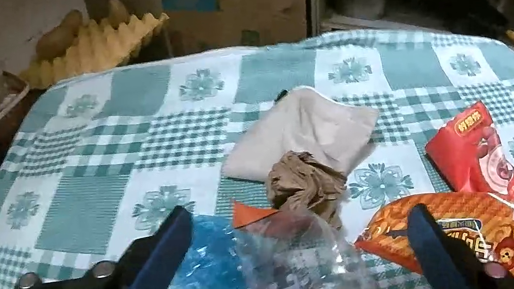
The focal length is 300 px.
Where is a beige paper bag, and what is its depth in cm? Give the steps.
Position in the image: (308, 131)
Endpoints: (251, 126), (357, 160)
Span in pixels = sqrt((357 - 251)**2 + (160 - 126)**2) = 111 px
True span ~ 8.2 cm
Distance from the camera = focal length * true span / span in pixels = 300 * 8.2 / 111 = 22.2 cm
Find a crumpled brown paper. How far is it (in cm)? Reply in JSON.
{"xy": [306, 187], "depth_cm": 16.8}
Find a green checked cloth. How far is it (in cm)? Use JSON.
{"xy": [114, 131], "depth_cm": 25.3}
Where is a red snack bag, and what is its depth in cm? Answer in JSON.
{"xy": [475, 155], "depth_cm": 18.5}
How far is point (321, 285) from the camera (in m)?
0.115
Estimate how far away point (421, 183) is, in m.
0.207
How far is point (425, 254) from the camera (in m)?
0.089
